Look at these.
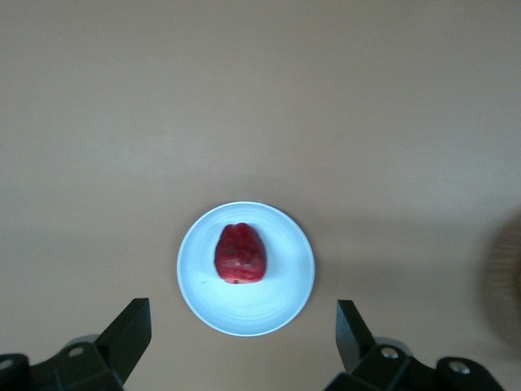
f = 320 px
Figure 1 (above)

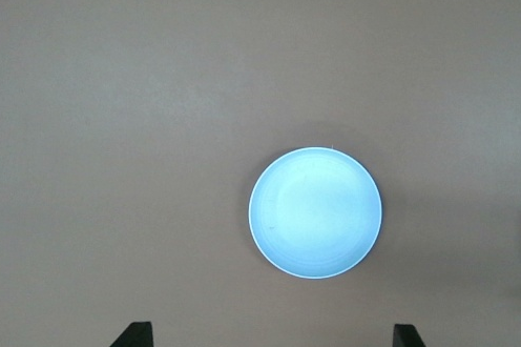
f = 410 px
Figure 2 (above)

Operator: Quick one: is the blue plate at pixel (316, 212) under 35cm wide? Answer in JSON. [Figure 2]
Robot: {"answer": true}
